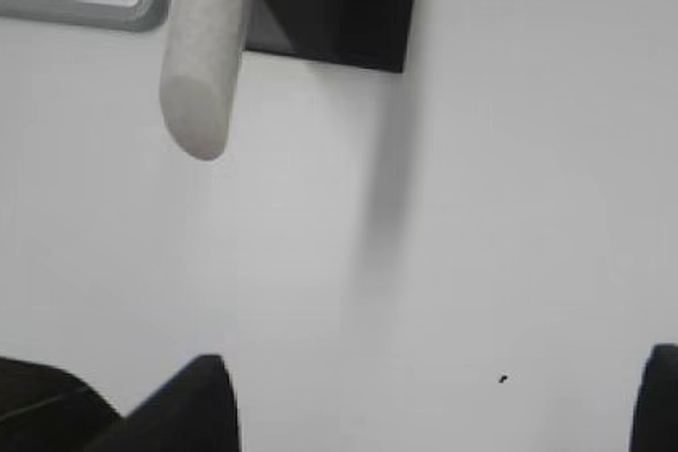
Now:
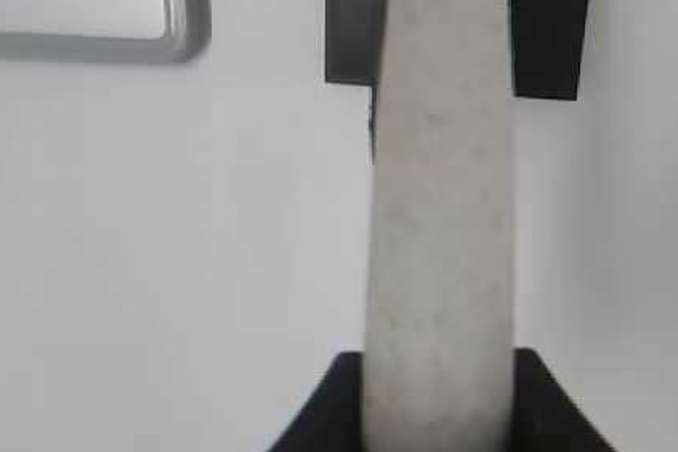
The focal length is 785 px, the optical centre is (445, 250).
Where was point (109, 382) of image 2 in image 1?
[31, 262]
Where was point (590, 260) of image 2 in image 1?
[413, 184]
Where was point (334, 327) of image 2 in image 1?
[217, 226]
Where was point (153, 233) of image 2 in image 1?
[95, 142]
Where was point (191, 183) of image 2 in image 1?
[132, 107]
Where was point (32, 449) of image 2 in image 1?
out of view
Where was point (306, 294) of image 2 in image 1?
[200, 197]
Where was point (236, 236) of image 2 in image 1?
[156, 149]
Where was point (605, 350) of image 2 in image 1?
[422, 257]
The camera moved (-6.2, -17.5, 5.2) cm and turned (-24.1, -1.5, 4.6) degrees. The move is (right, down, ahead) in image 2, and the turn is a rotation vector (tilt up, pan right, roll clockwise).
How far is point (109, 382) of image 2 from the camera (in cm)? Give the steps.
Match in image 1: (31, 262)
Lens distortion: small
Corrected for the turn = (31, 262) rotated by (24.1, 1.5, -4.6) degrees = (15, -48)
Parallax in y = -48 - 382 = -430 px
Pixels from centre = -48 - 250 = -298 px
Depth = (focal length * move down - pixels from centre * move ahead) / parallax = (785 * (-17.5) - (-298) * 5.2) / (-430) = (-13737.5 - (-1549.6)) / (-430) = -12187.9 / (-430) = 28.3 cm
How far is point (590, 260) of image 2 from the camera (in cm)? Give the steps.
Match in image 1: (413, 184)
Lens distortion: small
Corrected for the turn = (413, 184) rotated by (24.1, 1.5, -4.6) degrees = (410, -180)
Parallax in y = -180 - 260 = -440 px
Pixels from centre = -180 - 250 = -430 px
Depth = (focal length * move down - pixels from centre * move ahead) / parallax = (785 * (-17.5) - (-430) * 5.2) / (-440) = (-13737.5 - (-2236)) / (-440) = -11501.5 / (-440) = 26.1 cm
